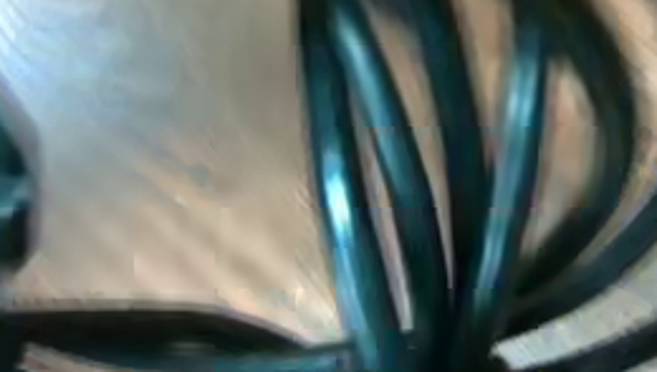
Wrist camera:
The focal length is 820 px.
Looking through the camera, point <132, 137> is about 14.0 inches away.
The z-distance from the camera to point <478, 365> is 3.5 inches.
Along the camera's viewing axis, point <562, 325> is 9.6 inches out.
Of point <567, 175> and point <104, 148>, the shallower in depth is point <567, 175>.
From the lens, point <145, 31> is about 14.2 inches away.
